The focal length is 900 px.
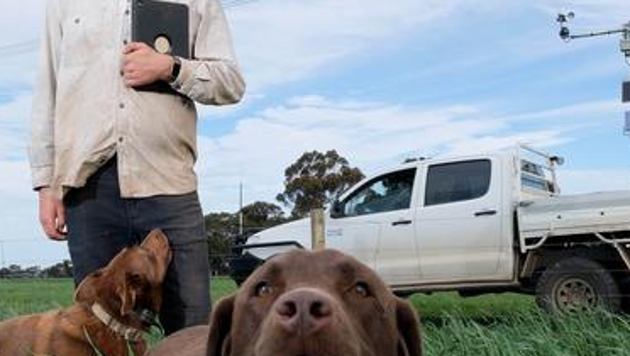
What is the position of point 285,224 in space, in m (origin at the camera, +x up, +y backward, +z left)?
(-0.74, -14.22, 0.47)

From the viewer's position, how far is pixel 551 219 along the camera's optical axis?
469 inches

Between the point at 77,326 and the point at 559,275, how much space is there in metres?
8.86

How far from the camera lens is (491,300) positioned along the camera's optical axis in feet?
59.3

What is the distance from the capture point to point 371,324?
2.06m

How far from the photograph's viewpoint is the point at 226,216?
3796cm

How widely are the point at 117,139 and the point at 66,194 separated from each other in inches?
15.6

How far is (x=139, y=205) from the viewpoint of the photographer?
3.80m

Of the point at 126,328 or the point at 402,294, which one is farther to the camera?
the point at 402,294

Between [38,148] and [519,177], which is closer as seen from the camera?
[38,148]

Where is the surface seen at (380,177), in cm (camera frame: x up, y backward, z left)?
(1, -1349, -98)

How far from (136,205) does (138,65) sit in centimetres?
62

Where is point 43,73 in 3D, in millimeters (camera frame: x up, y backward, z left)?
(472, -4007, 1231)

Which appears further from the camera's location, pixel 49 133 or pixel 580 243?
pixel 580 243

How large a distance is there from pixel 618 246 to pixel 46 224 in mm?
8956

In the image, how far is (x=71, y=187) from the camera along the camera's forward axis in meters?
3.79

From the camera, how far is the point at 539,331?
18.7ft

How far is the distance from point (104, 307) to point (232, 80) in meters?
1.20

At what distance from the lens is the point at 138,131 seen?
3685 millimetres

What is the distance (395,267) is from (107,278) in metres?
9.20

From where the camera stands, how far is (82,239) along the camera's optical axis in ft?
12.7
